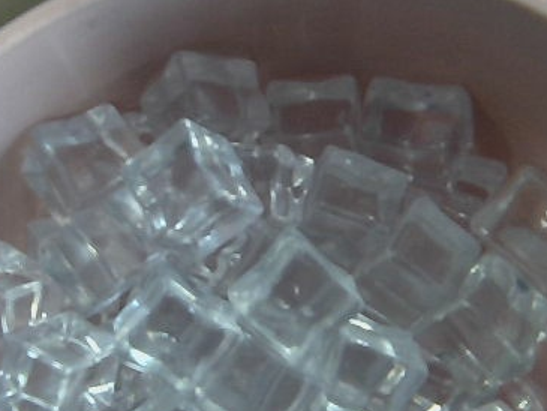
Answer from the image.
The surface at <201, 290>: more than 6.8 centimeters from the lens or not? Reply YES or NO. YES
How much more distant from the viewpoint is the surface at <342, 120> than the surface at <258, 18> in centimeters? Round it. The depth of the surface at <342, 120> exceeds that of the surface at <258, 18> by 3 centimeters.
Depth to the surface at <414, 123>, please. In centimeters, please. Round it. The camera is separated from the surface at <414, 123> by 18 centimeters.
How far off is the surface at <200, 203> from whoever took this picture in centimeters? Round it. The camera sees the surface at <200, 203> at a depth of 16 centimeters.
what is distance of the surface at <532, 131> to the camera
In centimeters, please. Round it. Measured from the camera, the surface at <532, 131> is 17 centimeters away.
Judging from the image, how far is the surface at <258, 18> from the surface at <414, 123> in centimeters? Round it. The straight-line distance between the surface at <258, 18> and the surface at <414, 123> is 5 centimeters.
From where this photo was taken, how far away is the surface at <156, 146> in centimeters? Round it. The z-distance from the camera to the surface at <156, 146> is 16 centimeters.
